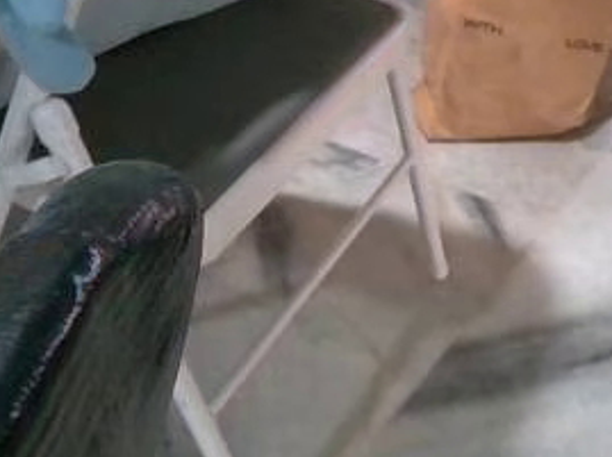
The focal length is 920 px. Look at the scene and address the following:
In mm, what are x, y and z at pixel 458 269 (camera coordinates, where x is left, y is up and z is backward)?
(-189, -50, -1127)

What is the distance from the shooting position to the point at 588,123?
131.3cm

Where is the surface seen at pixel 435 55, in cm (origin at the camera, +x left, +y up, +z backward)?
(-18.1, 24.2, -125.9)

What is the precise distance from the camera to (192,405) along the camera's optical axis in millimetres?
763

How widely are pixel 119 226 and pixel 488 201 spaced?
1.16m

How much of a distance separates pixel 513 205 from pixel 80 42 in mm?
789

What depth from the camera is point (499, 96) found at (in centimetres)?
125.4

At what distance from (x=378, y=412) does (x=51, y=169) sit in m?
0.50

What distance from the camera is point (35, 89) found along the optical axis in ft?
1.93

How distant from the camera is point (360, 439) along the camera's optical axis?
0.97 m

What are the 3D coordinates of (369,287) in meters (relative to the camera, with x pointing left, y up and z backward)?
(-0.079, -0.070, -1.116)

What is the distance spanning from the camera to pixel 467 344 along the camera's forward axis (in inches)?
41.20

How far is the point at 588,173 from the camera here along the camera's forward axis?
1.24m

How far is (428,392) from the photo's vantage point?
1.01m

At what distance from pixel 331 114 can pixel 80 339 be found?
2.369 feet

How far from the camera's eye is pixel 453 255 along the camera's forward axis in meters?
1.14

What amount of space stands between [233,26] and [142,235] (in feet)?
2.54
